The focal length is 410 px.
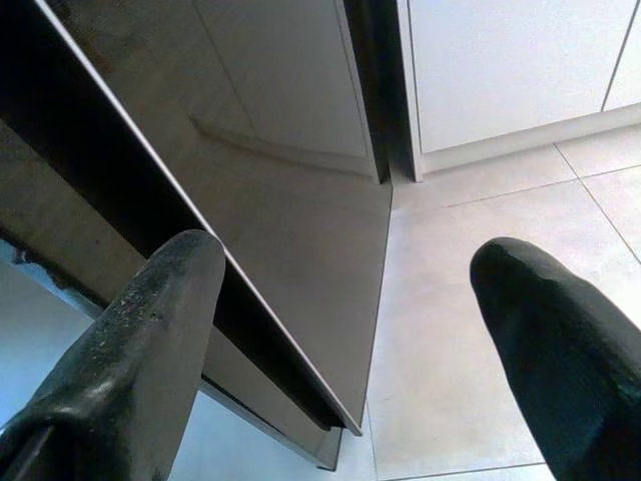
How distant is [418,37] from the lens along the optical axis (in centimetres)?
76.4

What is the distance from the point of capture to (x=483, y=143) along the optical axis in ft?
3.17

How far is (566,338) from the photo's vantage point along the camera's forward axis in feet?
0.22

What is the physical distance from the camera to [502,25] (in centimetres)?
75.9

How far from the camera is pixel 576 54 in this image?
2.659ft

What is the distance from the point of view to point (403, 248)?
0.93 m

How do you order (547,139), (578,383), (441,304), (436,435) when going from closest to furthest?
(578,383)
(436,435)
(441,304)
(547,139)

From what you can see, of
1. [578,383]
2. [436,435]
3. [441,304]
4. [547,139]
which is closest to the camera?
[578,383]

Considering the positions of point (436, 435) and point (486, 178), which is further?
point (486, 178)

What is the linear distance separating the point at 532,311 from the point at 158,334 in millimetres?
67

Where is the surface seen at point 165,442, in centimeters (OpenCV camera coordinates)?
(-2.8, 3.6, 7.0)

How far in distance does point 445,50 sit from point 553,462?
2.769 ft

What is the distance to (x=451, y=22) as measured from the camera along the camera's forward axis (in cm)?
74.8

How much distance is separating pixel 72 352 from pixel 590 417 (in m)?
0.08

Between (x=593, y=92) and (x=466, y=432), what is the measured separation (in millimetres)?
757

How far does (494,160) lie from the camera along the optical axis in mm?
1015

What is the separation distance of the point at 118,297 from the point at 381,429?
71.4cm

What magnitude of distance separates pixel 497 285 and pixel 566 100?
0.98 m

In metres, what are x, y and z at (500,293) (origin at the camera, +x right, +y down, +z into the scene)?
(0.039, 0.012, 0.090)

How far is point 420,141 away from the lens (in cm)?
94.2

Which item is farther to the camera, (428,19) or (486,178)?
(486,178)

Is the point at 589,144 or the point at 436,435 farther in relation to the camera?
the point at 589,144

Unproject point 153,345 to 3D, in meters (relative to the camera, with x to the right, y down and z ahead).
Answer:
(-0.027, 0.017, 0.064)
